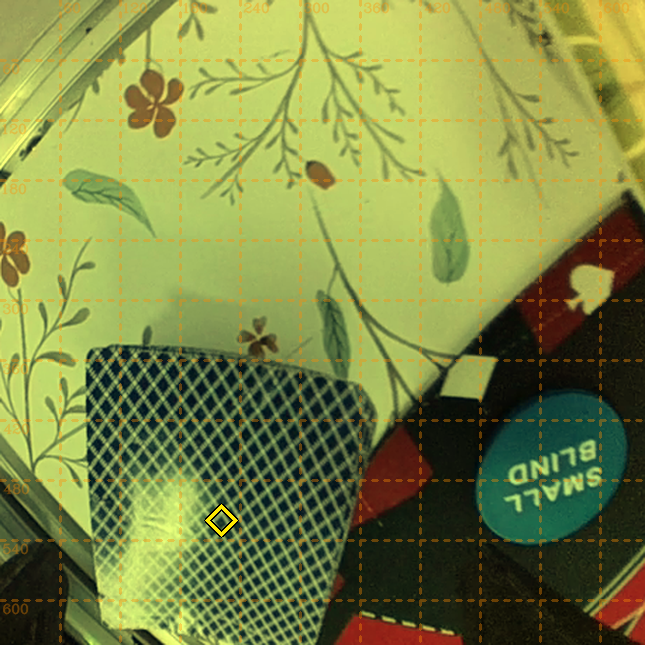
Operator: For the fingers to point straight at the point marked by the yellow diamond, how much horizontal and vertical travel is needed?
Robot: left by 9 mm, up by 2 mm
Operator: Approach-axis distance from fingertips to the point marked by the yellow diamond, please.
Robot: approximately 15 mm
